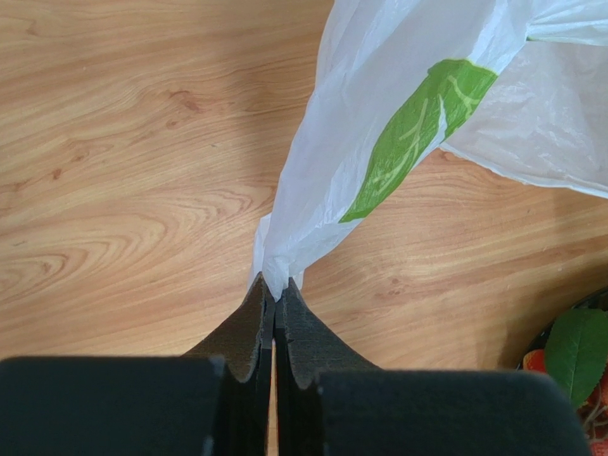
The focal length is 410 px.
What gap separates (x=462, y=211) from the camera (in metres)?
0.347

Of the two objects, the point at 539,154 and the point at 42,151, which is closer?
the point at 42,151

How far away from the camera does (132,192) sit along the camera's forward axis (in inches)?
12.27

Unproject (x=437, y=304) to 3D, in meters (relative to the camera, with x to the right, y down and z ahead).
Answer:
(0.117, 0.068, 0.368)

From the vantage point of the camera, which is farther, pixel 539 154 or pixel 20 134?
pixel 539 154

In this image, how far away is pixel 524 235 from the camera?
0.359 meters

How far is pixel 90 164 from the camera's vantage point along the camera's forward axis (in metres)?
0.302

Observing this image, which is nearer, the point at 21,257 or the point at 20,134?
the point at 20,134

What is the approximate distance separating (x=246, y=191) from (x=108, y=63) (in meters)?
0.135

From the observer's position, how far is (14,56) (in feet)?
0.906

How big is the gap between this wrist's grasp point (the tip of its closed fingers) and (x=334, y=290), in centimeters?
21.0

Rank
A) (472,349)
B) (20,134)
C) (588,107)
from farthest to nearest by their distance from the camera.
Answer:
1. (472,349)
2. (588,107)
3. (20,134)

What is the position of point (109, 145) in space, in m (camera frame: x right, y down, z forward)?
(-0.147, -0.062, 0.300)

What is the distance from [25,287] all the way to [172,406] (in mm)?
366

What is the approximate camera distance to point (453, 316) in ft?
1.224

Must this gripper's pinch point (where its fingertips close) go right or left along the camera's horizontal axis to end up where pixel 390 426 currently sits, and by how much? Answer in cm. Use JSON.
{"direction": "right", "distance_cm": 1.7}

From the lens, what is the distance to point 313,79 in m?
0.304

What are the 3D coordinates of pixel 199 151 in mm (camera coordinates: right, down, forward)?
(-80, -59, 309)

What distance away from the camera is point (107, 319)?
33.8 centimetres

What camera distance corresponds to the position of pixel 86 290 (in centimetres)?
32.9

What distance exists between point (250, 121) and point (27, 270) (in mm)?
218

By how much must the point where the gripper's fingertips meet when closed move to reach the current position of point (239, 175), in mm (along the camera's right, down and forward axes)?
(-40, -61, 169)

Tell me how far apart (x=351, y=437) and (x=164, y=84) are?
12.10 inches

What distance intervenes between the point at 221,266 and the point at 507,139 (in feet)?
0.804

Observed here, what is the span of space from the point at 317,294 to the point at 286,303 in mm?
242

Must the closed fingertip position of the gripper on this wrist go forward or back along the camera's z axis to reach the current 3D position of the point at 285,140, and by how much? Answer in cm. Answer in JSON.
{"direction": "forward", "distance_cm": 16.6}

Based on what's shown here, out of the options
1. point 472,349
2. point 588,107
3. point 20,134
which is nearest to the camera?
point 20,134
